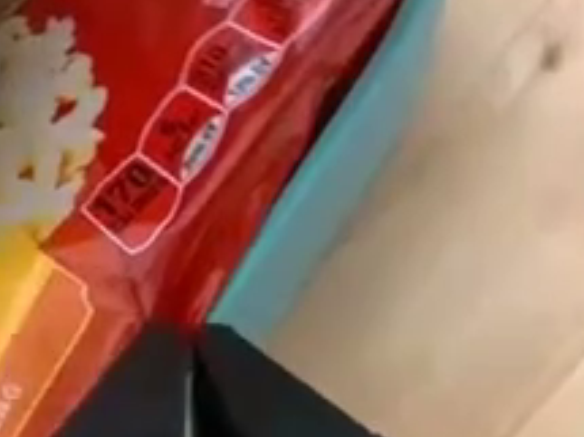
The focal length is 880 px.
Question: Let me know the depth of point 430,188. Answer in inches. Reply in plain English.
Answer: The estimated depth of point 430,188 from the camera is 7 inches.

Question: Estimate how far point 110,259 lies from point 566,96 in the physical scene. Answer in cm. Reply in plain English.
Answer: A straight line from point 566,96 to point 110,259 would be 10 centimeters long.

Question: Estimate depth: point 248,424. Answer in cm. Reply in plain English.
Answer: Relative to the camera, point 248,424 sits at a depth of 8 centimeters.

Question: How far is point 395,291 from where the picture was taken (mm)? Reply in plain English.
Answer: The estimated depth of point 395,291 from the camera is 174 millimeters.

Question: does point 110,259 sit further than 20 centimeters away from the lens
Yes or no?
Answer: no

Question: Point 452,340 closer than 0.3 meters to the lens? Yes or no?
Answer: yes

